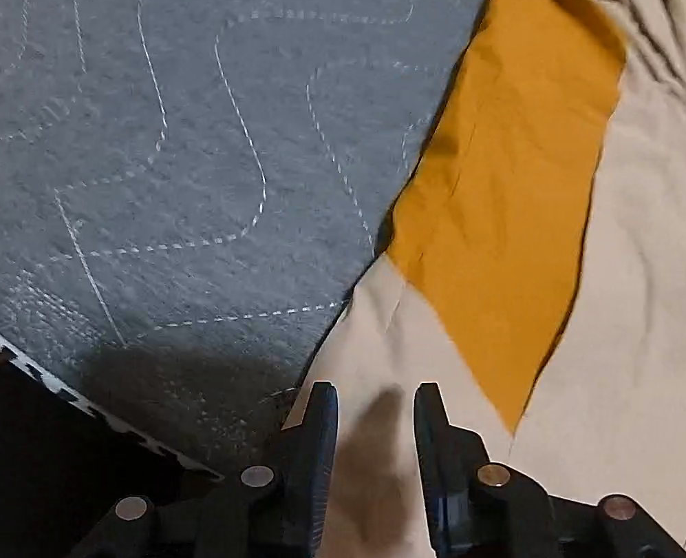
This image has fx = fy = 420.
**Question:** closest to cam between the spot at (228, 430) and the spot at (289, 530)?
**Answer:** the spot at (289, 530)

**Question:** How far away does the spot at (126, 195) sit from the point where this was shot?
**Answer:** roughly 16.6 centimetres

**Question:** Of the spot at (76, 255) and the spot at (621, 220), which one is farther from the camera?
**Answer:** the spot at (621, 220)

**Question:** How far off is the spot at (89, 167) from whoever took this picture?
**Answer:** roughly 16.3 centimetres

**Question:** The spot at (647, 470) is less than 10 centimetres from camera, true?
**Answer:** no

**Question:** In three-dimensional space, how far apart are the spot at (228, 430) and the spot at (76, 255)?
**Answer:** roughly 9.9 centimetres

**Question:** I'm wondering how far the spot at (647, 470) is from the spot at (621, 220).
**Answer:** roughly 18.6 centimetres

